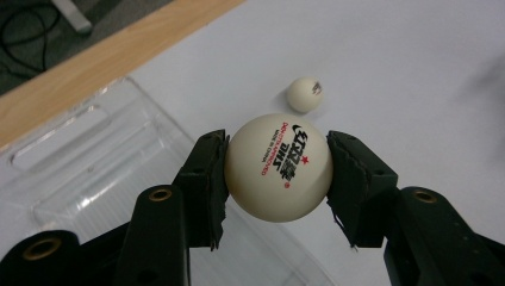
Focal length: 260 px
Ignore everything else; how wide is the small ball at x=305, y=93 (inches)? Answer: For the small ball at x=305, y=93, the width is 1.5 inches.
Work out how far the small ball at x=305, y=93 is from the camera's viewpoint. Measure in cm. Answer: Seen from the camera, the small ball at x=305, y=93 lies at a depth of 27.9 centimeters.
